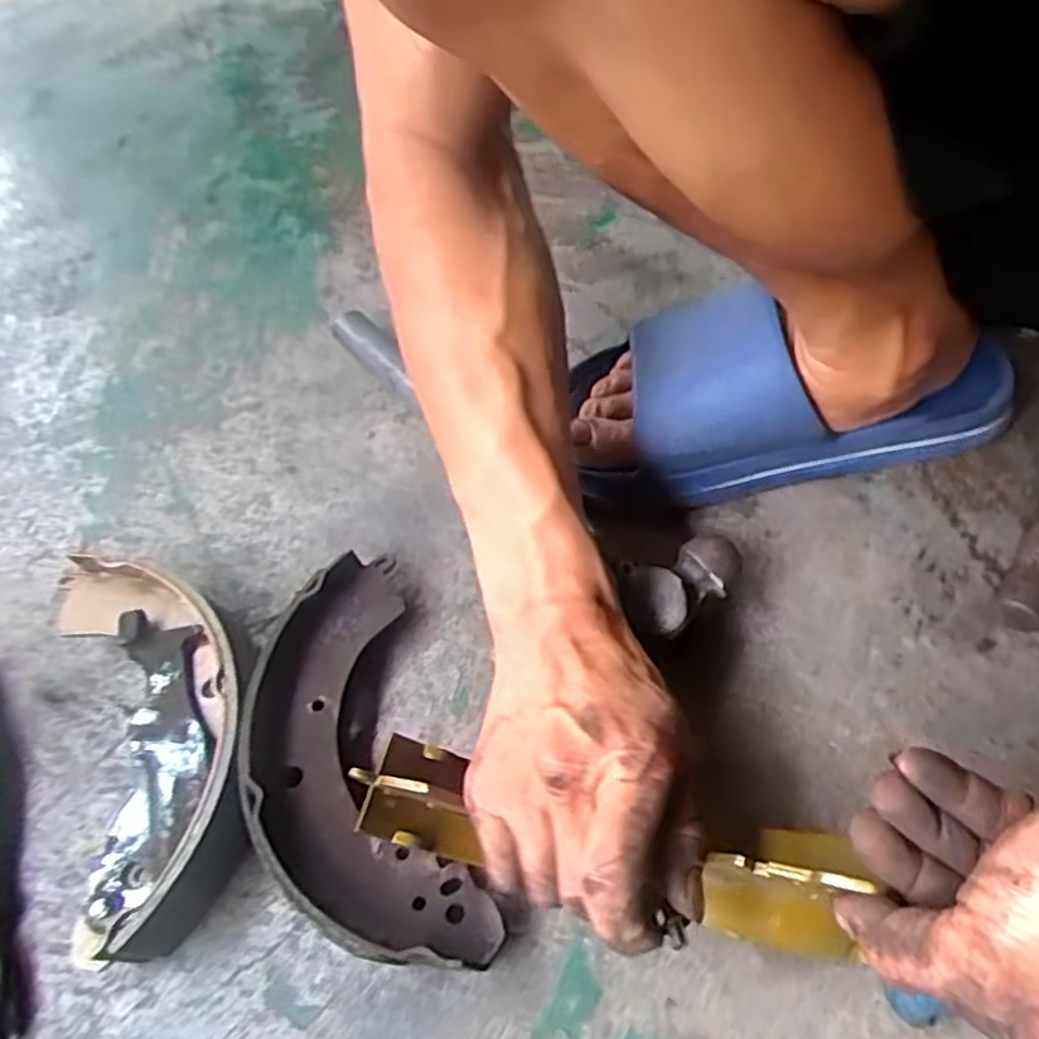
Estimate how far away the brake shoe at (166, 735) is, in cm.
39.8
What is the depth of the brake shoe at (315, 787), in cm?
38.1
